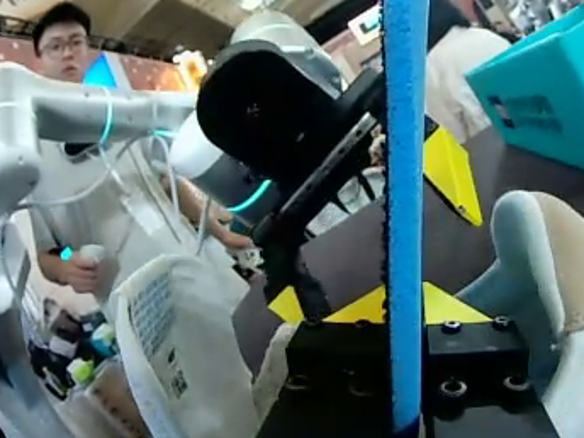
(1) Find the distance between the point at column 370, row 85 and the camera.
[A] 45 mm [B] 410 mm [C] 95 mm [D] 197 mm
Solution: [D] 197 mm
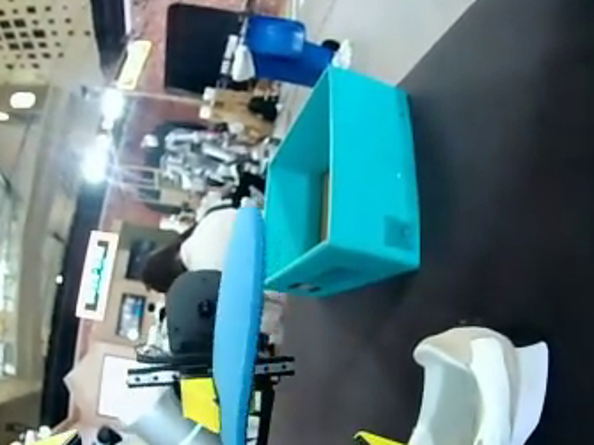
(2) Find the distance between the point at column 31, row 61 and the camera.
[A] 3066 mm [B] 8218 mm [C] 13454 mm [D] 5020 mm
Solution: [D] 5020 mm
